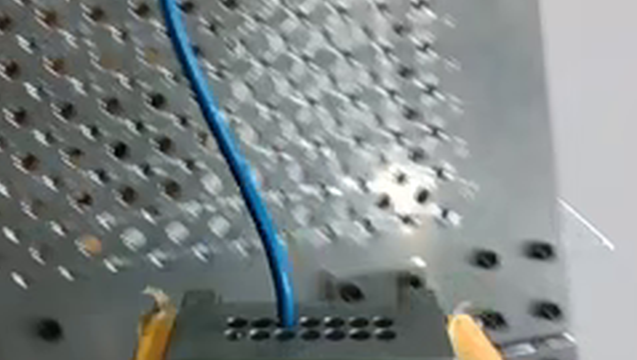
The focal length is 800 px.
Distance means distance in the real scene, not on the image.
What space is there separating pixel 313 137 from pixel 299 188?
0.025m

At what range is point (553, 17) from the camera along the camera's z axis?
1.362ft

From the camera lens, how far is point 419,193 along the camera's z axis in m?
0.393

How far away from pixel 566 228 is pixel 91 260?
0.243 meters

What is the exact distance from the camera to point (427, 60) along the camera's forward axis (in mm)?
392

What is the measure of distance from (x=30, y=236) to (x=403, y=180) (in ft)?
0.576

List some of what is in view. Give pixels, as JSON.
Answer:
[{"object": "dark grey connector", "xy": [307, 350]}, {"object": "blue cable", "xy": [214, 116]}]

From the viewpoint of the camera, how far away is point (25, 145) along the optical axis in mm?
353

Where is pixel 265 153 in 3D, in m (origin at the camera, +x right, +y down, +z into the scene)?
(-0.025, -0.012, 0.376)

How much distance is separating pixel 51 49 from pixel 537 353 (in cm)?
27.5

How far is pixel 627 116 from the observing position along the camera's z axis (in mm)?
429

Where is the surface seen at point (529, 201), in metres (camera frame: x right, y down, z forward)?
(0.105, 0.011, 0.405)

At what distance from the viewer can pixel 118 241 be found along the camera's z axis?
14.25 inches

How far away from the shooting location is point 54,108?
35.5 cm

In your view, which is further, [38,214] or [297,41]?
[297,41]

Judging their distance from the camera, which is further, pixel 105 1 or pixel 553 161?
pixel 553 161

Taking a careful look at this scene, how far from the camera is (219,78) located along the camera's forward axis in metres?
0.371
